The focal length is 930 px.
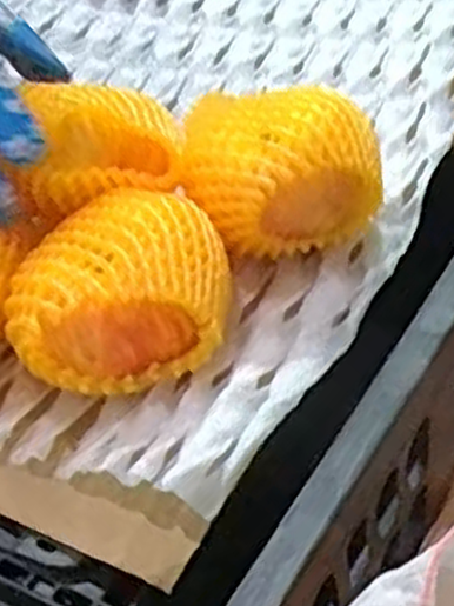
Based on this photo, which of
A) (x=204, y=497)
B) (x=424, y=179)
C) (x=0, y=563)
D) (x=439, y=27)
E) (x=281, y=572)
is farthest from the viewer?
(x=439, y=27)

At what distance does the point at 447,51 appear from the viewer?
1.699 feet

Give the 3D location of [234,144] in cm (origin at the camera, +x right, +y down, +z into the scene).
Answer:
(0.4, -7.0, 41.6)

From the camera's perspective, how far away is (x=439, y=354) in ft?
1.151

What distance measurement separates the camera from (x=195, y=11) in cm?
58.4

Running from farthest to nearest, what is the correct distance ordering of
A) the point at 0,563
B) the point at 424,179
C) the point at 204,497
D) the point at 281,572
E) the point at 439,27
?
the point at 439,27, the point at 424,179, the point at 0,563, the point at 204,497, the point at 281,572

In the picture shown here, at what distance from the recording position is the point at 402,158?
47.0cm

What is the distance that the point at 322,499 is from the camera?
12.33 inches

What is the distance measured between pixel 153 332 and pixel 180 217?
0.050 m

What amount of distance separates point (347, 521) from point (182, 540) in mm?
64

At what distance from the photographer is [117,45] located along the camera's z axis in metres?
0.574

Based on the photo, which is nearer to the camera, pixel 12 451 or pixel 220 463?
pixel 220 463

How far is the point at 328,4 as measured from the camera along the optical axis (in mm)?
577

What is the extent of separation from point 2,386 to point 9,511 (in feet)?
0.200

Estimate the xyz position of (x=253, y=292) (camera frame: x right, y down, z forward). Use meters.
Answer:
(0.012, -0.005, 0.426)

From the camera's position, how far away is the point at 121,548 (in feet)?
1.138

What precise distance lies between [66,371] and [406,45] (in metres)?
0.283

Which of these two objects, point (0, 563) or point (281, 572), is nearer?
point (281, 572)

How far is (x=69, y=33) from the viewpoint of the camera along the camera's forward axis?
58.9 cm

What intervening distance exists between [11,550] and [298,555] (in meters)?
0.128

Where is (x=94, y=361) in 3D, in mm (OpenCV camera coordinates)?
(-52, 24, 376)

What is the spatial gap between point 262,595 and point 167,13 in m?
0.398

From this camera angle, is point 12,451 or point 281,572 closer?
point 281,572
